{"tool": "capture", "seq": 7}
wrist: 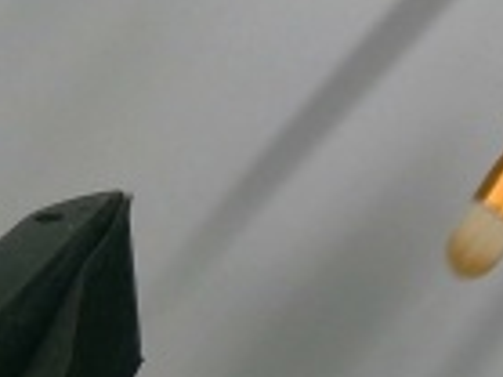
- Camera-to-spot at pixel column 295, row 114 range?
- 16 centimetres.
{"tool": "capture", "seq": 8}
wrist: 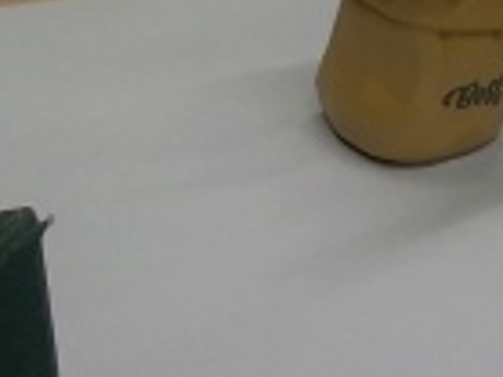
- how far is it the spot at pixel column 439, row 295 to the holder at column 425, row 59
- 9 centimetres.
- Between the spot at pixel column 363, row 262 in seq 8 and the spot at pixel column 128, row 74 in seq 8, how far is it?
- 15 centimetres.
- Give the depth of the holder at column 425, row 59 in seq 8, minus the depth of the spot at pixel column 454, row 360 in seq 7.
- 12 centimetres.
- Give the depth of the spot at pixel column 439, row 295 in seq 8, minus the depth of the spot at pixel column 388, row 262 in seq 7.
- 9 centimetres.
